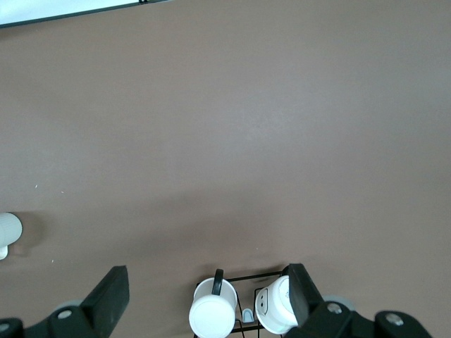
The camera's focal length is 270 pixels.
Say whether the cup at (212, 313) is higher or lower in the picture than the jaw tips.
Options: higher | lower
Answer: lower
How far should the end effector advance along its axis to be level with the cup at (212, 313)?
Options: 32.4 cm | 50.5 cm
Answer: 32.4 cm
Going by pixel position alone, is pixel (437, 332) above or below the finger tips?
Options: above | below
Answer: below
